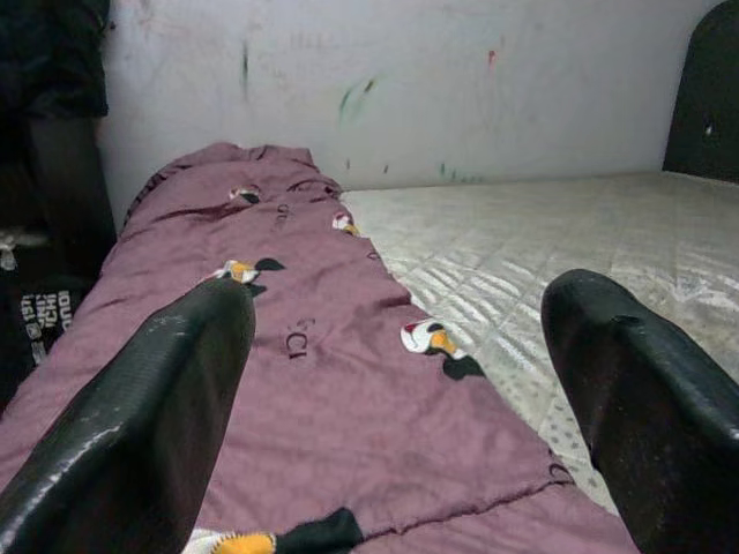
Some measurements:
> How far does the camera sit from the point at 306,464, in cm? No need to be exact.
34 centimetres
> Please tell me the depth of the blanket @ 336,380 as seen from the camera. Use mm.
445 millimetres
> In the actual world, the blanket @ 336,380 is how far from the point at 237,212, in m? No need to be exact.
0.63 metres
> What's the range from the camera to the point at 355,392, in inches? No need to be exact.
17 inches
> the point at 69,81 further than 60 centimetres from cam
Yes
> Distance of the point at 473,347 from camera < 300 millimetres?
No
